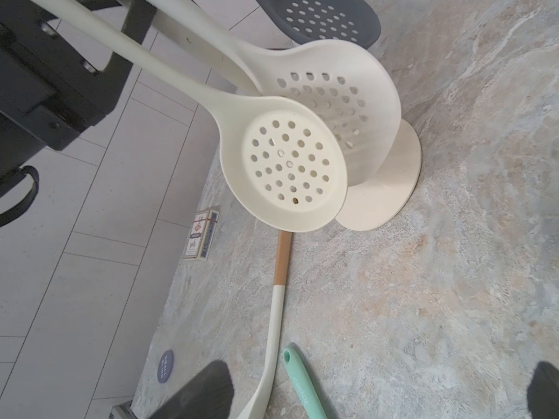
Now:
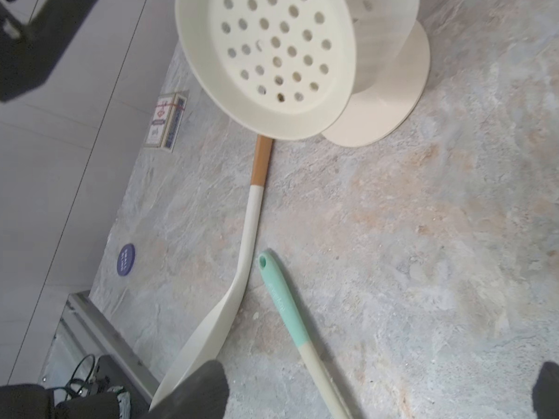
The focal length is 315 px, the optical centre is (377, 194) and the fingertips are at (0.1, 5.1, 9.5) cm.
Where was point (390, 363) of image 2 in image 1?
out of view
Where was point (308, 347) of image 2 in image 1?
out of view
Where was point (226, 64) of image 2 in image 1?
[255, 182]
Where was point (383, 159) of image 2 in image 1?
[383, 251]
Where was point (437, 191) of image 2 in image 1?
[430, 275]
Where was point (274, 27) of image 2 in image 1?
[288, 154]
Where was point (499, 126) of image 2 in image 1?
[473, 214]
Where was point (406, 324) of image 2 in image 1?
[418, 406]
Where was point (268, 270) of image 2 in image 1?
[292, 364]
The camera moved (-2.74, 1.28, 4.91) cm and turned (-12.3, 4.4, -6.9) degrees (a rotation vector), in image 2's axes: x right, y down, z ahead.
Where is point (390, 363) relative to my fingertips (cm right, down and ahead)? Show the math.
In image 1: out of view, so can't triangulate
Estimated depth ≈ 25.2 cm
Right of the camera ≈ 1.0 cm
Down from the camera ≈ 12.6 cm
Offset = (right, down, depth) − fingertips = (1.0, 12.6, 25.2) − (0.1, 5.1, 9.5) = (0.9, 7.5, 15.7) cm
Between the fingers? no
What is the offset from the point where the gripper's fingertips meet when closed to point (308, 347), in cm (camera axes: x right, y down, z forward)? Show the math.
In image 1: out of view, so can't triangulate
Estimated depth ≈ 28.0 cm
Right of the camera ≈ -6.1 cm
Down from the camera ≈ 12.6 cm
Offset = (right, down, depth) − fingertips = (-6.1, 12.6, 28.0) − (0.1, 5.1, 9.5) = (-6.2, 7.5, 18.5) cm
Between the fingers? no
